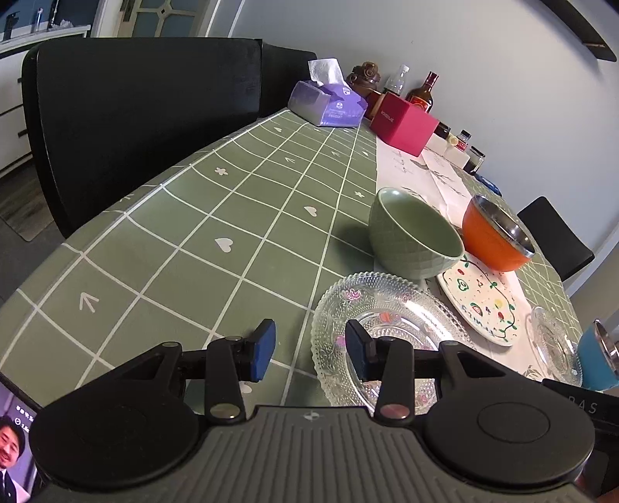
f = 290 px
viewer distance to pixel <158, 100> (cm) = 23
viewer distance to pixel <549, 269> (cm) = 58
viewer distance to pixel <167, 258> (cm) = 18
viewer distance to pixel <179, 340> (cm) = 14
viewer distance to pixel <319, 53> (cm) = 86
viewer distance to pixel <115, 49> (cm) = 15
